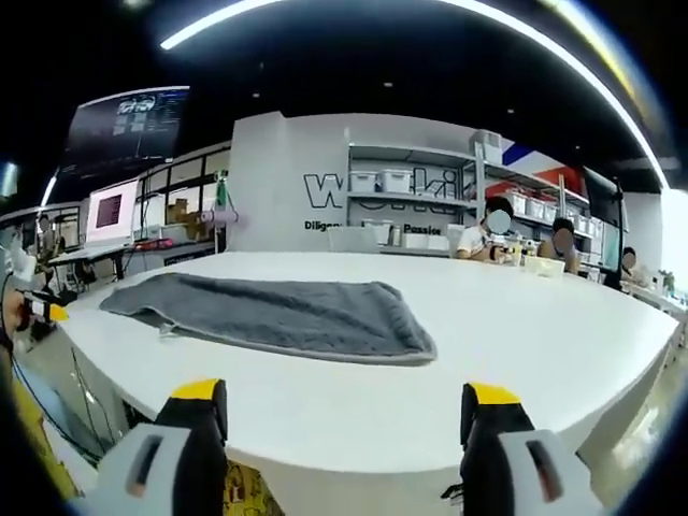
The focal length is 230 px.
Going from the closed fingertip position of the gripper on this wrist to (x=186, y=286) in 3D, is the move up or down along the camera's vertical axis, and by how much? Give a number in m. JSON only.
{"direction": "up", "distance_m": 0.034}

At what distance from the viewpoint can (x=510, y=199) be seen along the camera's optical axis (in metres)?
2.143

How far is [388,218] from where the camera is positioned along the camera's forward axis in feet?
9.155

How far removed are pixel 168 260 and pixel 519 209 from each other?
415.4cm

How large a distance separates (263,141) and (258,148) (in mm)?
130

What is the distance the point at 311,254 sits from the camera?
1.176 m

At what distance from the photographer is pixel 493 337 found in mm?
281

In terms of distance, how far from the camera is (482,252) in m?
1.176

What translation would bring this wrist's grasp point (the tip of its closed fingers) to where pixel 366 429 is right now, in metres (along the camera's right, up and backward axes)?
(0.004, -0.059, -0.016)

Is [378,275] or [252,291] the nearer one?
[252,291]

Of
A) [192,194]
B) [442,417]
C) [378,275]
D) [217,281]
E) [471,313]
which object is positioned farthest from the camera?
[192,194]

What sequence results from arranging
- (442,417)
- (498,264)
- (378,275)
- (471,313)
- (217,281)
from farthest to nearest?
(498,264)
(378,275)
(217,281)
(471,313)
(442,417)

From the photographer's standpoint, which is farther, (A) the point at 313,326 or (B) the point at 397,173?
(B) the point at 397,173

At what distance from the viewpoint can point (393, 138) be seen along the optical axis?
2567 mm

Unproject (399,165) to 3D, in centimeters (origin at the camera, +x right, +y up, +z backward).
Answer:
(69.6, 146.3, -261.3)

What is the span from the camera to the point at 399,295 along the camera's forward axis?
0.460m

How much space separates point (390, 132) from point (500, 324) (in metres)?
3.039

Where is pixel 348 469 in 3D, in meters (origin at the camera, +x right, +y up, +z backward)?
(0.002, -0.123, -0.107)

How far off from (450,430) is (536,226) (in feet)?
12.721

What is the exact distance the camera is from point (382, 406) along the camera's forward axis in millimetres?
169

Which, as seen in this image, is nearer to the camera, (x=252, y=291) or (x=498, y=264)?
(x=252, y=291)

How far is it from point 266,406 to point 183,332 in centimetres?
20.6

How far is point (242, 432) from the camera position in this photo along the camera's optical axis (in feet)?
0.420

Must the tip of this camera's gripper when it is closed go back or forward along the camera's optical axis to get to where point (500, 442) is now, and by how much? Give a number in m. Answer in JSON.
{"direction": "back", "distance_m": 0.081}

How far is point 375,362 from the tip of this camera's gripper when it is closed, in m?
0.118

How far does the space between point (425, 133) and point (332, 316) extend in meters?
3.182

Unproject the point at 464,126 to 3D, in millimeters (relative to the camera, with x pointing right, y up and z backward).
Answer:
(1764, 2245, -2442)
